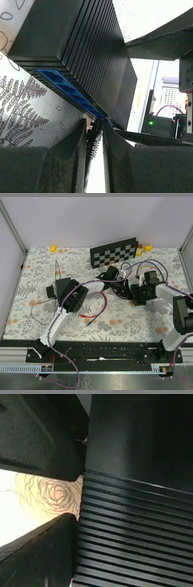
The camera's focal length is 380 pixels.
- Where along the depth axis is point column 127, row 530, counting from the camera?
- 5.1 inches
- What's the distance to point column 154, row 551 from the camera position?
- 5.2 inches
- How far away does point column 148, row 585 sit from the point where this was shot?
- 5.4 inches
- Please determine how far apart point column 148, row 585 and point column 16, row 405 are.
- 3.0 inches
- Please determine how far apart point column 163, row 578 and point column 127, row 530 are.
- 0.9 inches
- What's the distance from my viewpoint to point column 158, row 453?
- 4.5 inches
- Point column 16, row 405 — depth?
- 4.3 inches
